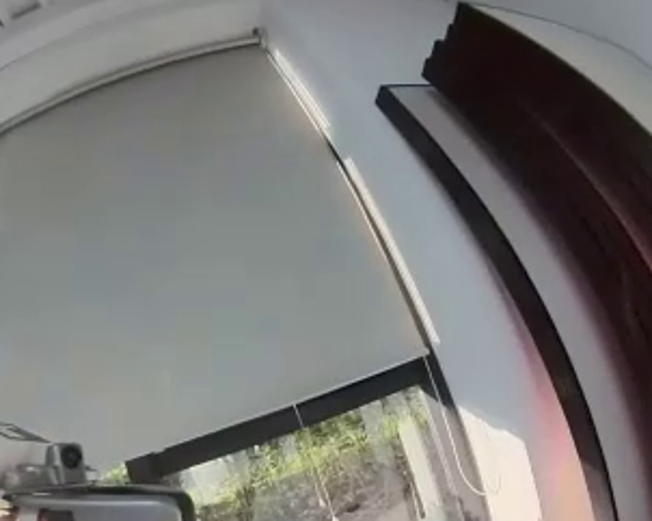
- Is it pixel 29,117 or pixel 98,457 that's closer to the camera?
a) pixel 98,457
b) pixel 29,117
- a) pixel 98,457
- How far is pixel 337,76 located from pixel 381,433?
a) 1.18 metres
b) 0.82 metres
- a) 1.18 metres
- Guess how far pixel 240,87 is from the lens.
a) 1.28 metres
b) 0.84 metres
- a) 1.28 metres
- Estimate the distance between the camera and pixel 432,485.
a) 0.93 metres
b) 0.25 metres
c) 0.48 metres
- a) 0.93 metres
- How distant is pixel 240,87 from pixel 98,457?
a) 0.76 metres
b) 1.40 metres
- b) 1.40 metres
- Please tell me the depth of pixel 16,357 as seen from the camera.
a) 0.67 metres
b) 0.33 metres
- a) 0.67 metres
- distance camera pixel 337,76
a) 1.88 metres
b) 0.39 metres
c) 0.65 metres
d) 1.11 metres
- d) 1.11 metres
- Say whether pixel 381,433 is located less than 2 metres from the camera that shot this.
a) No
b) Yes
- b) Yes
